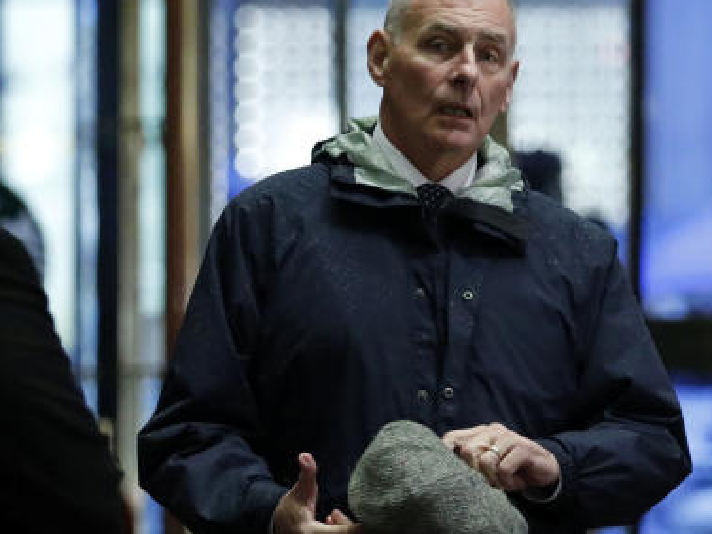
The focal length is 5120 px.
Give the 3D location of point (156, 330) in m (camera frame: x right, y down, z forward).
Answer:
(-0.54, 0.17, 13.91)

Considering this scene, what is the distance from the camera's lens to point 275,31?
14131 millimetres

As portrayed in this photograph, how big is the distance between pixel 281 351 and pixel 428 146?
0.38 meters

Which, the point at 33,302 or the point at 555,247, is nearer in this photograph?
the point at 33,302

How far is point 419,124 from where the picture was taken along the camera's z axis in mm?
7352

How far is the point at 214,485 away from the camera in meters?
6.95

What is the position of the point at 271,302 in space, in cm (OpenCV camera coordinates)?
(-12, 5, 730)

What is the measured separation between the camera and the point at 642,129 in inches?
544

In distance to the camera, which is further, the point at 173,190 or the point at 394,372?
the point at 173,190

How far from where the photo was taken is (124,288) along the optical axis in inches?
552

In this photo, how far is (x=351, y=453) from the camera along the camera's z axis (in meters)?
7.14

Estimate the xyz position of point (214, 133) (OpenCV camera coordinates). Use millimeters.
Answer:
(-389, -368, 14128)

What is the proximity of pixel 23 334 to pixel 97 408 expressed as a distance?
27.2 feet

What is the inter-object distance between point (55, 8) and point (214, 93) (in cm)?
58

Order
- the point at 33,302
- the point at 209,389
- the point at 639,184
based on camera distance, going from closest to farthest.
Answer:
the point at 33,302 < the point at 209,389 < the point at 639,184

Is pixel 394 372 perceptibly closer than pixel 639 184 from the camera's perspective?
Yes

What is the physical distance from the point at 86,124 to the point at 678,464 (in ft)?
23.3

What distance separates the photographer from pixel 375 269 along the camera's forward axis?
23.9 feet

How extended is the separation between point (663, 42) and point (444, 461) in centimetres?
770

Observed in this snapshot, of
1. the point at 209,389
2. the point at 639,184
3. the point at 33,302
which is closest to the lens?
the point at 33,302

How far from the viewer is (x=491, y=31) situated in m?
7.39

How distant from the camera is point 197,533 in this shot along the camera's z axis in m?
7.04

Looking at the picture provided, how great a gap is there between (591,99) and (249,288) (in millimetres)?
6708
